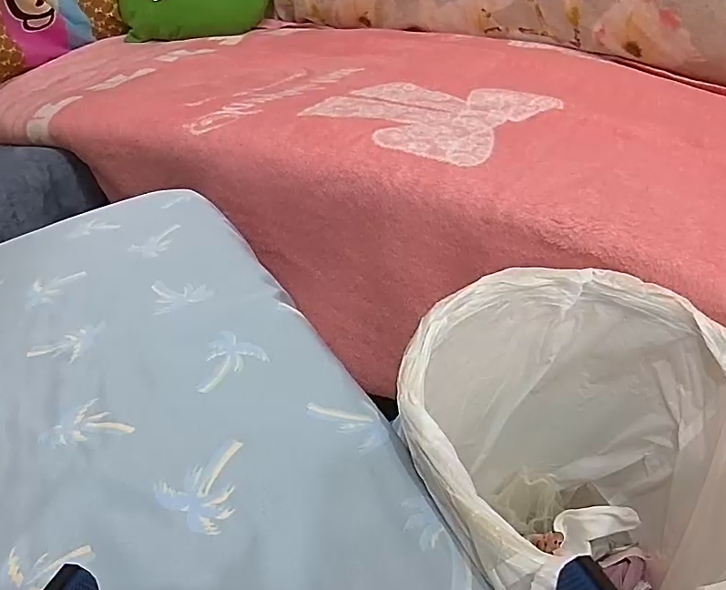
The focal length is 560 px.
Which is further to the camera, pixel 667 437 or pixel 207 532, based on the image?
pixel 667 437

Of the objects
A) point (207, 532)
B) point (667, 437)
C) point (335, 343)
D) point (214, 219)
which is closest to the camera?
point (207, 532)

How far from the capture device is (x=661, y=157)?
0.496 metres

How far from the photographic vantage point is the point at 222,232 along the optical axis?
45.3 cm

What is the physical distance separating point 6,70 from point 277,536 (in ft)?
3.732

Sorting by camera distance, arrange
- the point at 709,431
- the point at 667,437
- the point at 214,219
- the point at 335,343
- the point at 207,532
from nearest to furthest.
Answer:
the point at 207,532
the point at 709,431
the point at 667,437
the point at 214,219
the point at 335,343

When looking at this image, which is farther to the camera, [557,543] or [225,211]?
[225,211]

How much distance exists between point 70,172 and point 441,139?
0.561 m

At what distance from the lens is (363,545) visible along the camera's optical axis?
8.60 inches

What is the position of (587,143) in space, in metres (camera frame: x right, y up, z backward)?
(0.220, 0.157, -0.510)

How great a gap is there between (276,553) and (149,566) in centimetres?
5.7

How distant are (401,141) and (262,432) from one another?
0.304 metres

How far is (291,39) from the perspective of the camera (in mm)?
961

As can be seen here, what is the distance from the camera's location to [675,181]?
0.451 meters

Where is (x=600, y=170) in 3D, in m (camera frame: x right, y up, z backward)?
(0.209, 0.117, -0.459)

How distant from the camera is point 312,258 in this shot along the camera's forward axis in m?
0.526

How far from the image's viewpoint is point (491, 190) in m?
0.415

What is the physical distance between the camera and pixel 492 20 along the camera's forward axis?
971 millimetres

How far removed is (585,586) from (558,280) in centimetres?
28.9

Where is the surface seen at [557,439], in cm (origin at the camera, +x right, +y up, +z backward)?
(16.0, -11.2, -42.4)

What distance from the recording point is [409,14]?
1.057m

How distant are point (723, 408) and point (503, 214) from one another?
0.209m

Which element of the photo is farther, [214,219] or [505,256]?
[214,219]
